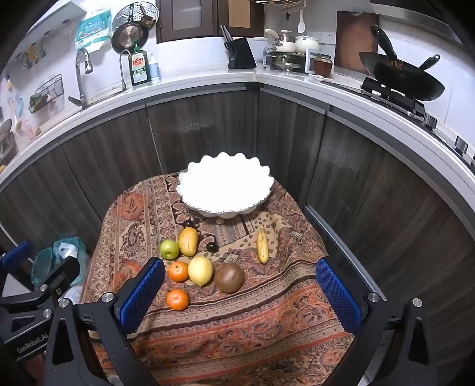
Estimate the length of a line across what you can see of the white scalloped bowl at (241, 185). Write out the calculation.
Physical size ≈ 27.1 cm
Edges: (179, 183), (271, 187)
Size in the image = √((271 - 179)² + (187 - 183)²) = 92 px
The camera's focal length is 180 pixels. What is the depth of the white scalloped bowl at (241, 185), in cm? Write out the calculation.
Depth = focal length · physical size / size in the image = 180 · 27.1 / 92 = 53.0 cm
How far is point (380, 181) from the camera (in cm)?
31.6
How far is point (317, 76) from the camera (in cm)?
73.8
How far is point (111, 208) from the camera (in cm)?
52.9
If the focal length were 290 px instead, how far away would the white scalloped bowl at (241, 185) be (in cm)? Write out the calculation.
Depth = focal length · physical size / size in the image = 290 · 27.1 / 92 = 85.4 cm
